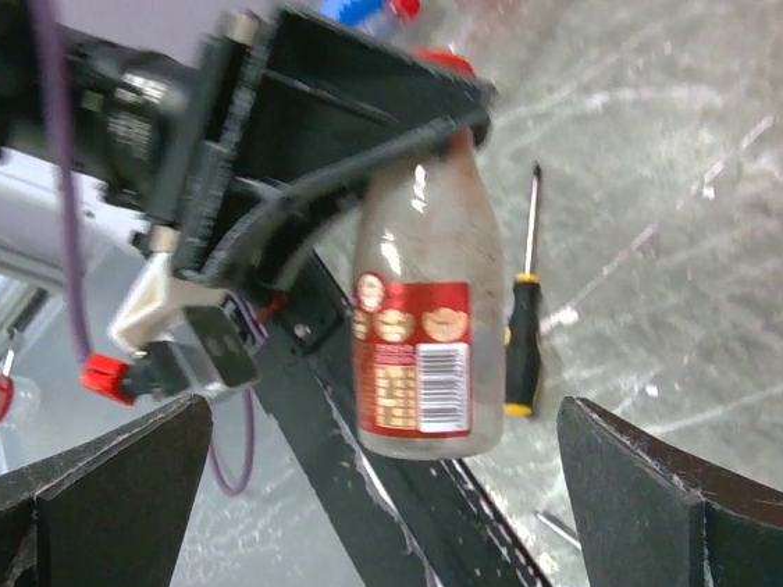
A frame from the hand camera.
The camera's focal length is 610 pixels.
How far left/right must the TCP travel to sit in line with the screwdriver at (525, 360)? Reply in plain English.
Roughly 8.6 cm to the right for the screwdriver at (525, 360).
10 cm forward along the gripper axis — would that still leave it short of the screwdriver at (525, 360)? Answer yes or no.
Yes.
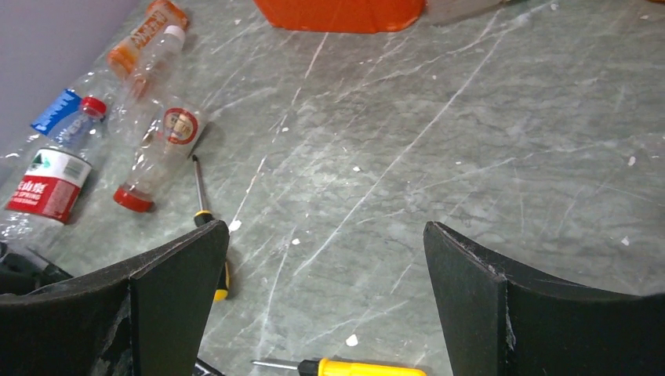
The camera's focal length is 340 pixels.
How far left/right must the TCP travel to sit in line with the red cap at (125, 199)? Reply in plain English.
Roughly 24.5 cm to the left for the red cap at (125, 199).
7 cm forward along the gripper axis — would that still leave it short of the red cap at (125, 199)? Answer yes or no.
Yes.
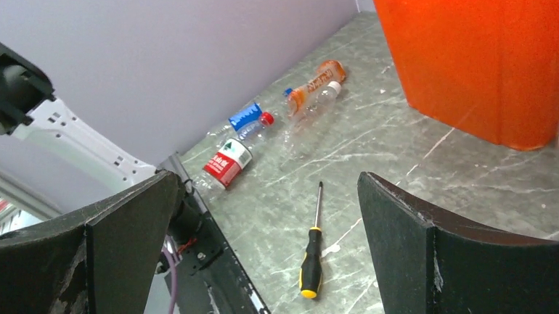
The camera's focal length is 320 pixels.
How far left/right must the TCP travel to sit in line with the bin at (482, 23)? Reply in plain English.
Roughly 23.0 cm to the right for the bin at (482, 23).
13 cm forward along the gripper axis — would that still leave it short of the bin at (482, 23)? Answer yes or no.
Yes.
